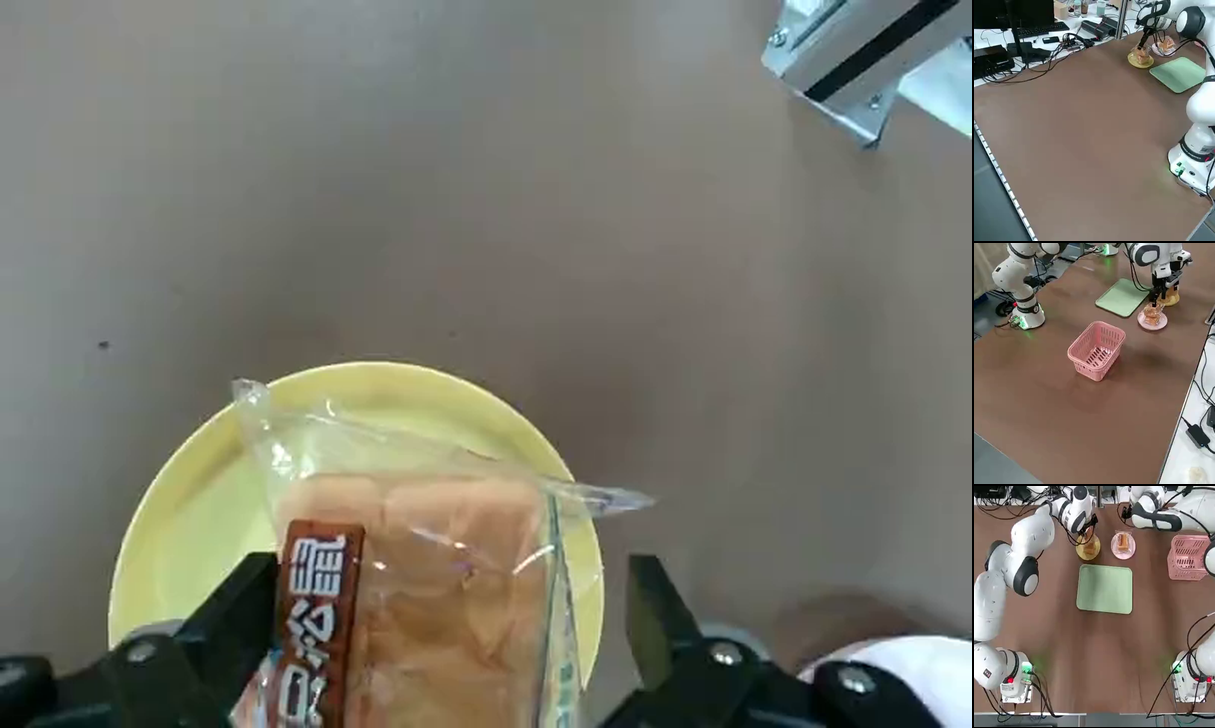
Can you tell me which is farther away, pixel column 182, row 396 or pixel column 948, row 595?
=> pixel column 948, row 595
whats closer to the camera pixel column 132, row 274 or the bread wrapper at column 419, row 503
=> the bread wrapper at column 419, row 503
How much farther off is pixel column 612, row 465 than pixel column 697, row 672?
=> around 173 millimetres
